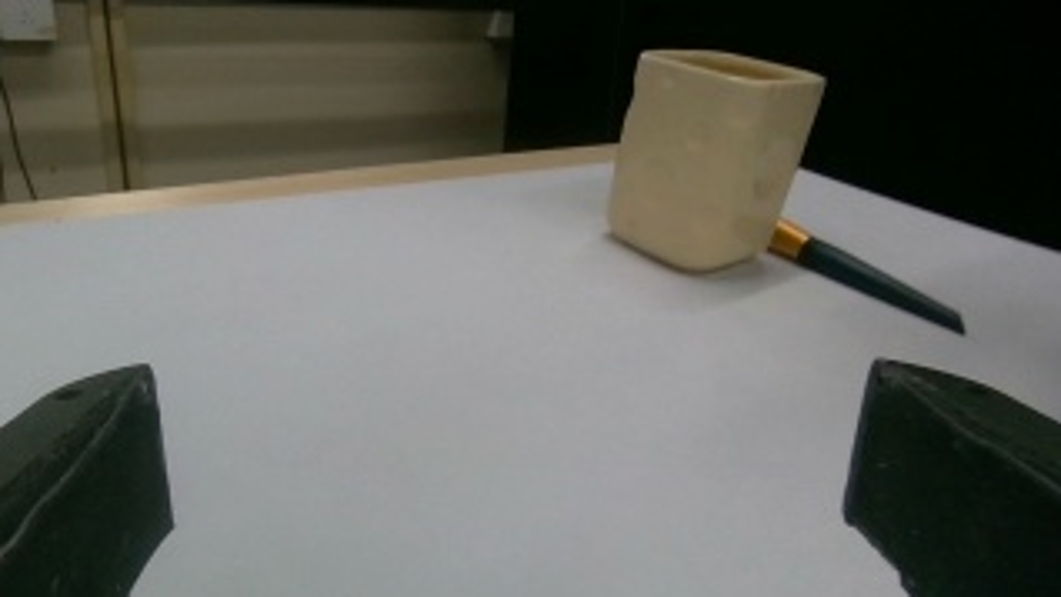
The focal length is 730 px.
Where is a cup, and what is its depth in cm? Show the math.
Position in the image: (709, 161)
Endpoints: (622, 141), (791, 181)
Span in the image = √((791 − 622)² + (181 − 141)²) = 174 px
Actual span ≈ 9.6 cm
Distance from the camera = focal length × actual span ÷ span in the image = 730 × 9.6 ÷ 174 = 40.3 cm
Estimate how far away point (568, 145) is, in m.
1.428
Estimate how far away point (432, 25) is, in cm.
169.8
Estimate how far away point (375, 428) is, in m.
0.261
